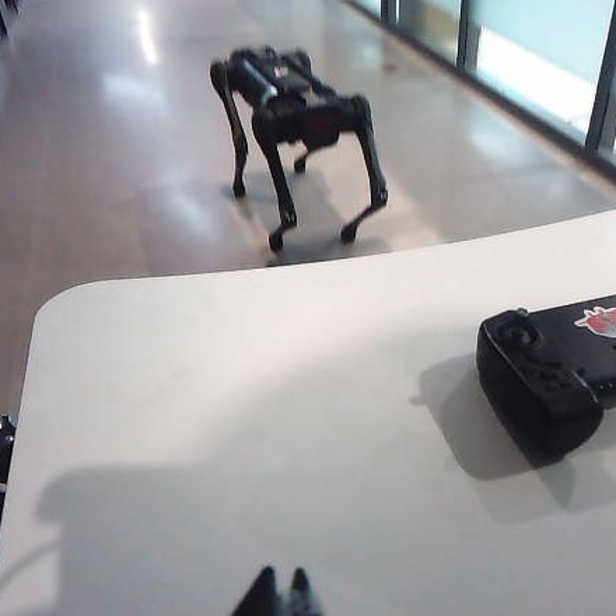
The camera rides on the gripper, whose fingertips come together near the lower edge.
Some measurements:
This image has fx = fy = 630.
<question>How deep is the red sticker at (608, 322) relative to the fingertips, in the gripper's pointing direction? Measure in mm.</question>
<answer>337mm</answer>
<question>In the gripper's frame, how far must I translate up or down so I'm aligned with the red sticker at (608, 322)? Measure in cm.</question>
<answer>down: 13.0cm</answer>
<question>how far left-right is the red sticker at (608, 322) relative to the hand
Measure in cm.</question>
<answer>right: 19.4cm</answer>
